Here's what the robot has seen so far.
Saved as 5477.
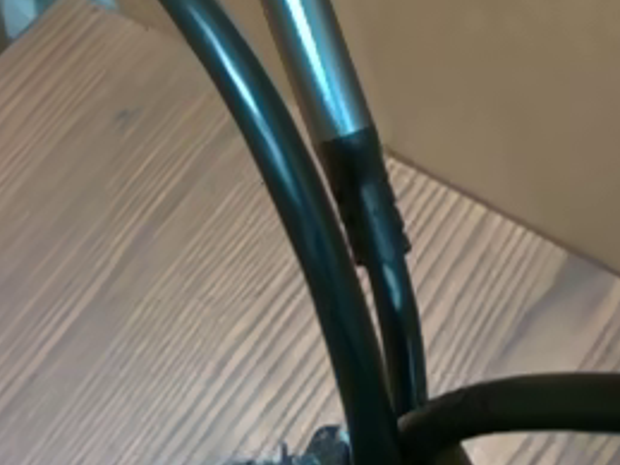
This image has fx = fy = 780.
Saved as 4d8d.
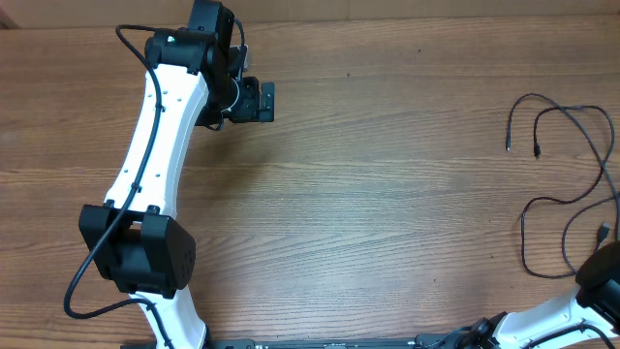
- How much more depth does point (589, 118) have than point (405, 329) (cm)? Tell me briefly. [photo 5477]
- Depth difference is 20.7 centimeters.
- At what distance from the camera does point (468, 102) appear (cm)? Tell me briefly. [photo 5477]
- Depth: 35.1 centimeters.
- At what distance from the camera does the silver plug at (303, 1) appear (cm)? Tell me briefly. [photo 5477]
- It's about 8.7 centimeters away.
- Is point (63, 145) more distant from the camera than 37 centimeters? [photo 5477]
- Yes
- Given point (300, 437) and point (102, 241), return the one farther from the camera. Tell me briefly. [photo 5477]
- Point (102, 241) is farther.
